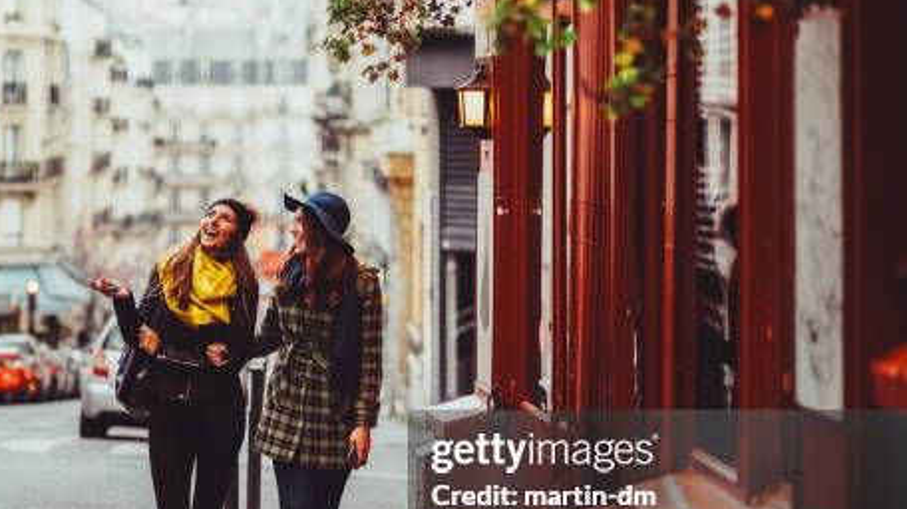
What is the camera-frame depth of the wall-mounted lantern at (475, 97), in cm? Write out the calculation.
Edge pixels: (479, 65), (481, 139)
Actual span across the line of sight: about 37.9 cm
Apparent span = sqrt((481 - 479)^2 + (139 - 65)^2) = 74 px
Focal length: about 2630 px
Distance = focal length * actual span / apparent span = 2630 * 37.9 / 74 = 1347.0 cm
